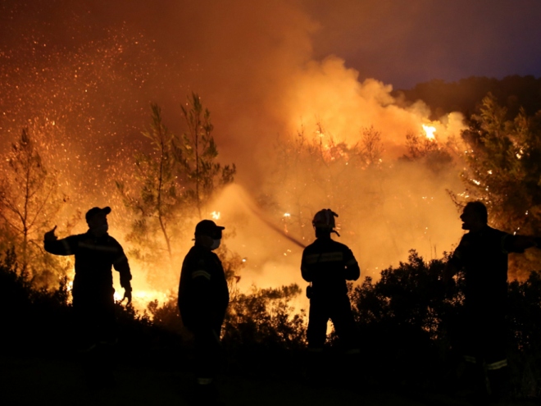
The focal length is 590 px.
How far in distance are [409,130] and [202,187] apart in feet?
87.9

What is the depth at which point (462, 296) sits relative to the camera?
6656mm

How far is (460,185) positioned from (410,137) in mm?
5858

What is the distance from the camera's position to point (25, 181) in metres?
16.4

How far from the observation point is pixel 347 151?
3709cm

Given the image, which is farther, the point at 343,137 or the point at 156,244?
the point at 343,137

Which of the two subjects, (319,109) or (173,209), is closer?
(173,209)

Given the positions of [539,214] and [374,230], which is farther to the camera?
[374,230]

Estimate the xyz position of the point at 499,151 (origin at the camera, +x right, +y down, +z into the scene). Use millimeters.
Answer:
(11836, -2668, 30307)

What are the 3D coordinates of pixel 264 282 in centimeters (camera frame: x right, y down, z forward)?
(-28, 363, 2701)

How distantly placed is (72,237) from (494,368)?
3.84m

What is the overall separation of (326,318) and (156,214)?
9.52m

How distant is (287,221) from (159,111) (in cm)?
2173

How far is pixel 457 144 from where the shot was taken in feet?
117

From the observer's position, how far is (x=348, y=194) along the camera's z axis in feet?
117

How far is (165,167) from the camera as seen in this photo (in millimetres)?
14498

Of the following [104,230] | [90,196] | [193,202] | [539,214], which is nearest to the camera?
[104,230]

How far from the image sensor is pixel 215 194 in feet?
49.0

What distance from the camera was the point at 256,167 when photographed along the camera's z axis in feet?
117

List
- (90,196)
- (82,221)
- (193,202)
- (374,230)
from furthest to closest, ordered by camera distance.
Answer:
1. (374,230)
2. (90,196)
3. (82,221)
4. (193,202)

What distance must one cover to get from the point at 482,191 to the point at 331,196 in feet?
30.5

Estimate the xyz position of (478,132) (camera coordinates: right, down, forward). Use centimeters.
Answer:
(1171, -397, 3309)

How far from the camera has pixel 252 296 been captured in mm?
10079
